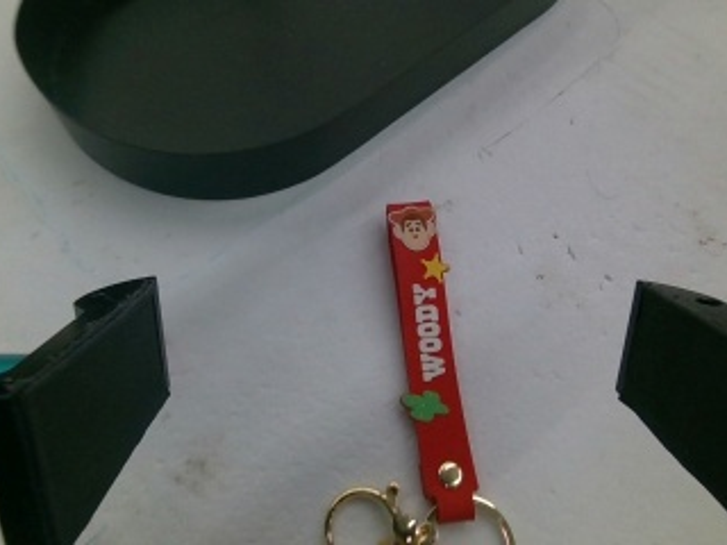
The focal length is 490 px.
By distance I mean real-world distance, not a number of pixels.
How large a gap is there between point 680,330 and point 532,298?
0.346 feet

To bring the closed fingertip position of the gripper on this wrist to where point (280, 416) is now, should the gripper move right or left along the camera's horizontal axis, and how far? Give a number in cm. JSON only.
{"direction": "left", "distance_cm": 3.3}

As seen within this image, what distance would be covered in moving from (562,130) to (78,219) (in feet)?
0.68

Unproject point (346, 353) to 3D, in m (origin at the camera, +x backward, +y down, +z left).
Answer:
(-0.174, 0.028, 0.006)

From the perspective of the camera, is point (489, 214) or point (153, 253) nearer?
point (153, 253)

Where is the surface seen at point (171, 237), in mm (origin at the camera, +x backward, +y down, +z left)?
(-185, -13, 73)

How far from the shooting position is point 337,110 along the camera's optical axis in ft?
0.71

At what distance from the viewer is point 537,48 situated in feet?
0.81

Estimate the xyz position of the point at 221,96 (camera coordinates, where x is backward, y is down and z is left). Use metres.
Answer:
(-0.213, -0.077, 0.062)

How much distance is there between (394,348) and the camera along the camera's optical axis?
6.95 inches

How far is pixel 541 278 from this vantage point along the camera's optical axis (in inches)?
7.62

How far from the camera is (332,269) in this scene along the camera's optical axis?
0.612ft

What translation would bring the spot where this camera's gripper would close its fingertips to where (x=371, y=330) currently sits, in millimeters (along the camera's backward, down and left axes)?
(-64, 13, 2)

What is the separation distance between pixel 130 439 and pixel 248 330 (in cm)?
9.3

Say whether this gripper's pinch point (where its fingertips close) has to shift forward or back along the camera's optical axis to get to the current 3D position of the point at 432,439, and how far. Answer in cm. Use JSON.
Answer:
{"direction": "forward", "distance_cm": 4.6}

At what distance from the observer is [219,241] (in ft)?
0.61

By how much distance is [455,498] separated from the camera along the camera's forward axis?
0.501 ft

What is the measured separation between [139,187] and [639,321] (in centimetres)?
17.7

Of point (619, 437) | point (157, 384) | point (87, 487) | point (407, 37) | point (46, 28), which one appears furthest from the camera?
point (407, 37)

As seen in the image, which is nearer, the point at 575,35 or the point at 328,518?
the point at 328,518

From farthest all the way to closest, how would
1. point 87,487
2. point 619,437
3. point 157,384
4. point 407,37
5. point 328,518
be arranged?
1. point 407,37
2. point 619,437
3. point 328,518
4. point 157,384
5. point 87,487

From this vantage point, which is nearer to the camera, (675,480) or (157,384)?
(157,384)

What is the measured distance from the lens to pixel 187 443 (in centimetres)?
15.7

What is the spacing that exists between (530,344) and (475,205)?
0.06 m

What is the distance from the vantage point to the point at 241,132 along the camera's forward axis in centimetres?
20.7

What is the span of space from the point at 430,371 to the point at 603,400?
0.06 meters

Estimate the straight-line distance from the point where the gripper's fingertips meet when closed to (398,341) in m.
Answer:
0.07
